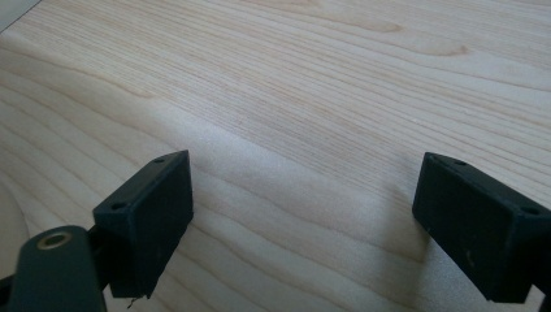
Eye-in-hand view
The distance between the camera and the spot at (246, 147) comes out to 11.5 cm.
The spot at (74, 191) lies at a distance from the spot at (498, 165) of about 16.3 cm.
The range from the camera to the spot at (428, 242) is 9.6 cm.
